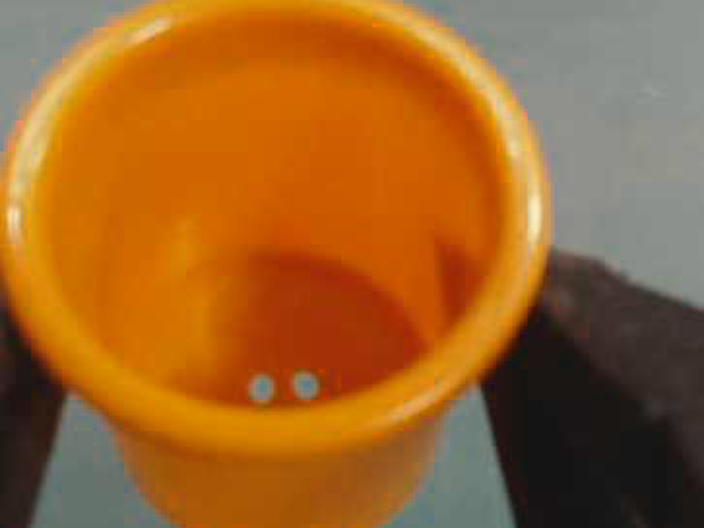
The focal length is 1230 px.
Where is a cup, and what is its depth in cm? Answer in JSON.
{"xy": [272, 214], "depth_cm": 15.8}
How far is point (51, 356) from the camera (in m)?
0.11
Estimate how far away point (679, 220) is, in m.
0.27
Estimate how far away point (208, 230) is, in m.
0.16
